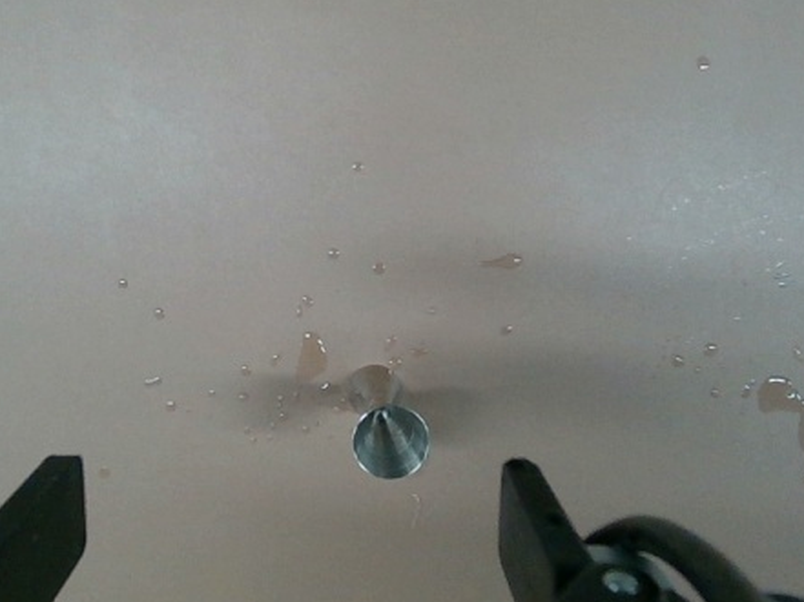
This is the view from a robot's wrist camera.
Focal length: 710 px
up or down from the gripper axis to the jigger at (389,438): down
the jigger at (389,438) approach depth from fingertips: 273 millimetres
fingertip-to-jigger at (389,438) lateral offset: 42 millimetres to the right
